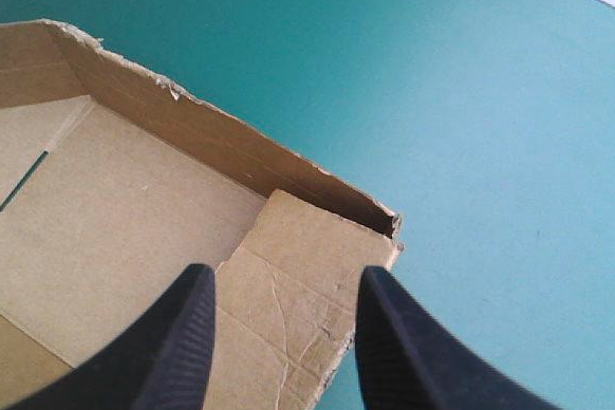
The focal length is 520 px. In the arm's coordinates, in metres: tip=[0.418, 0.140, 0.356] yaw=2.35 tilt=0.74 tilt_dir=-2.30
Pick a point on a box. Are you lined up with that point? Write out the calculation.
Box: pixel (94, 179)
Going straight down, the gripper lands at: (300, 350)
Error right in the image ≈ -0.158 m
Error up in the image ≈ 0.123 m
Image right, in the arm's axes = (cos(yaw), sin(yaw)) = (cos(2.35), sin(2.35)) = (-0.703, 0.711)
Image up, in the arm's axes = (-sin(yaw), cos(yaw)) = (-0.711, -0.703)
Move = error right × image right + error up × image up = -0.158 × (-0.703, 0.711) + 0.123 × (-0.711, -0.703) = (0.024, -0.199) m
Goal = tip + move = (0.418, 0.140) + (0.024, -0.199) = (0.442, -0.059) m
Distance to move = √(0.024² + (-0.199)²) = 0.200 m
Lined up (within 0.02 m)? 0.200 ≥ 0.02, so no
